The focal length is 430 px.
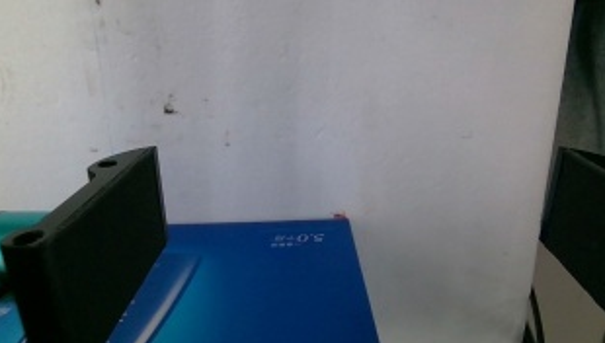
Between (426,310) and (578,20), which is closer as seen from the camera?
(426,310)

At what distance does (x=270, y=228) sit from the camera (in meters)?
0.291

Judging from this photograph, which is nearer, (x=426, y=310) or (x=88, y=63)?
(x=88, y=63)

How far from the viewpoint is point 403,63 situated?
0.271 m

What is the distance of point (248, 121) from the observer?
0.282 m

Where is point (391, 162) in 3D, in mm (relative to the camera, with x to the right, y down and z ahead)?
(61, -6, 292)

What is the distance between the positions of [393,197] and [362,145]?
0.149 ft

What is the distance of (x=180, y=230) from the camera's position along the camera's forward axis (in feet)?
0.964

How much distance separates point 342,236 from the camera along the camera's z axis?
10.87 inches

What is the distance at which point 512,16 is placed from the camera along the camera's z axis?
0.262 m

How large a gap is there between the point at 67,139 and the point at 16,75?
0.162 ft

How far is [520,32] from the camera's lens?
0.265 meters

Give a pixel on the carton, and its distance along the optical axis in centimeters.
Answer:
(264, 310), 20.5 centimeters

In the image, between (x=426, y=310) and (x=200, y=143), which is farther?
(x=426, y=310)

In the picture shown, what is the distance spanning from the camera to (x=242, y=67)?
10.66 inches

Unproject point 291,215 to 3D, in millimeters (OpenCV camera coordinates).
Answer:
(-7, 31, 303)

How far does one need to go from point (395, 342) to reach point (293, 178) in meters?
0.160

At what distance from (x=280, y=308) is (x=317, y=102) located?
134 millimetres
